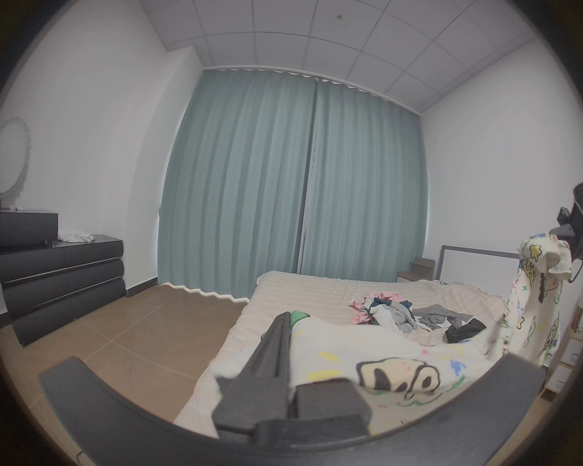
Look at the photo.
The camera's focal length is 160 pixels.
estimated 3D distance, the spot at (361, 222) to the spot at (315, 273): 75.1 cm
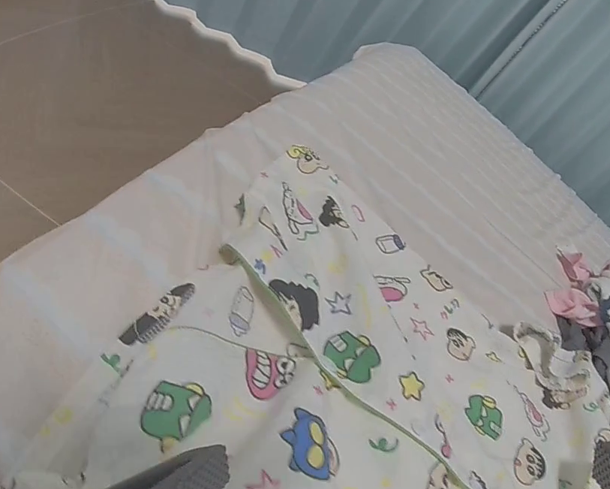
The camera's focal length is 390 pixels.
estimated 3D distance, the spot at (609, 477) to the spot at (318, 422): 19.8 cm
